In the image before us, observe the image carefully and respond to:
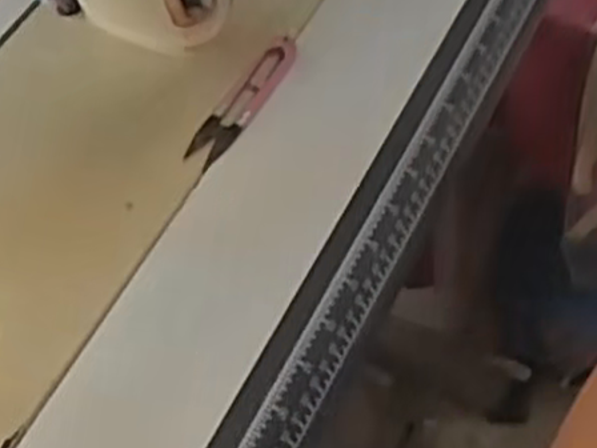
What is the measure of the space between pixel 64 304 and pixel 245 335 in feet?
0.306

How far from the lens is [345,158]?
0.576m

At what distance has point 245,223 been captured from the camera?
53.6cm

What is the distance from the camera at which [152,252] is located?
1.672ft

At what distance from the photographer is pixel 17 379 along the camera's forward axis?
1.543 feet

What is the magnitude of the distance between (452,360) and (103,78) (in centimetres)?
72.2

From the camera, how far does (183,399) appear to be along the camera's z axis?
18.65 inches

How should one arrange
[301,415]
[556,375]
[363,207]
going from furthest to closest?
[556,375], [363,207], [301,415]

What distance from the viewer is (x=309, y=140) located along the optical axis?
0.575m

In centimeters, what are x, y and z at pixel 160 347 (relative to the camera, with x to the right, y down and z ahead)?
(-6.8, 6.1, 48.5)

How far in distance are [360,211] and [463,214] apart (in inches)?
24.27

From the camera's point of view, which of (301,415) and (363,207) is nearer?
(301,415)

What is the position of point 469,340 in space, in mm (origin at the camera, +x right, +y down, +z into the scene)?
(200, 138, 1192)

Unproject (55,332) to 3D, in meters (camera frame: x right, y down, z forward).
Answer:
(-0.121, 0.054, 0.485)

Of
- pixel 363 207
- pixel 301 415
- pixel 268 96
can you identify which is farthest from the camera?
pixel 268 96

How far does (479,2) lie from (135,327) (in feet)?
0.920

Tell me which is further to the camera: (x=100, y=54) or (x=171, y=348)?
(x=100, y=54)

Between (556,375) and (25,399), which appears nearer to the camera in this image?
(25,399)

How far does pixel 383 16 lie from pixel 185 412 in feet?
0.948

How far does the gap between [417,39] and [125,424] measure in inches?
11.95

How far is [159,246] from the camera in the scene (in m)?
0.512

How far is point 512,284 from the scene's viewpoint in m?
1.180

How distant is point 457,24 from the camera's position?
582 millimetres
